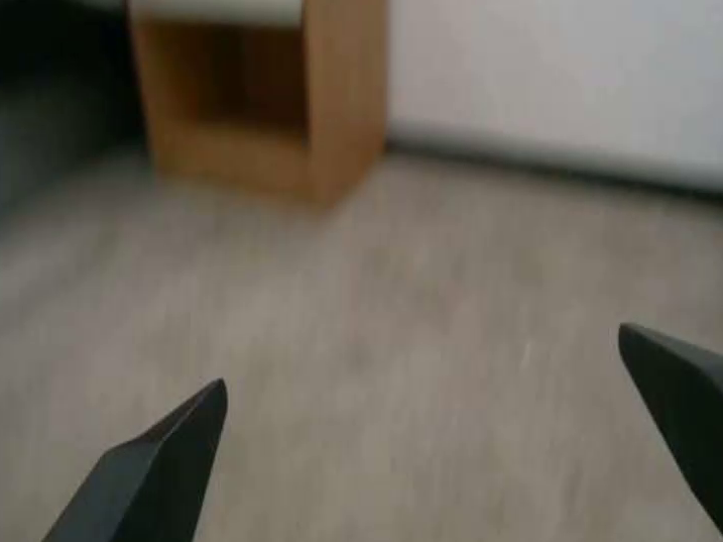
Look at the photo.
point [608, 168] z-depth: 0.94m
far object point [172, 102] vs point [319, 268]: point [172, 102]
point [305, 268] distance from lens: 0.77m
